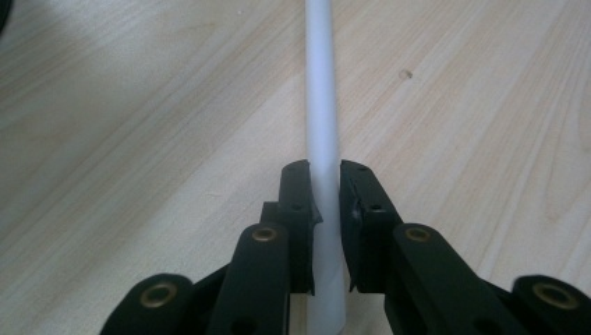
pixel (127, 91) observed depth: 131mm.
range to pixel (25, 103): 126mm.
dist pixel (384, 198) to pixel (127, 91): 117mm.
